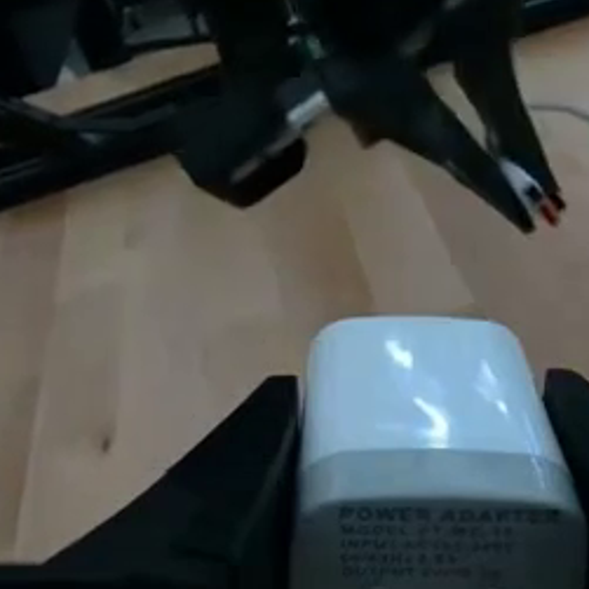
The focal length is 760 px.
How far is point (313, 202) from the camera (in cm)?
43.3
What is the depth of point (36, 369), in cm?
38.7
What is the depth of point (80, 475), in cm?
32.8
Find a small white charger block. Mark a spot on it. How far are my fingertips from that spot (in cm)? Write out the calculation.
Where the fingertips would meet: pixel (418, 407), depth ≈ 10.9 cm
Small white charger block: pixel (439, 517), depth ≈ 7.5 cm
Ahead = object depth - fingertip depth = 7.5 - 10.9 = -3.4 cm
Right of the fingertips ≈ -0.1 cm
Down from the fingertips ≈ 0.5 cm
Straight-line distance = √(ahead² + right² + down²) = √((-3.4)² + (-0.1)² + 0.5²) = 3.4 cm
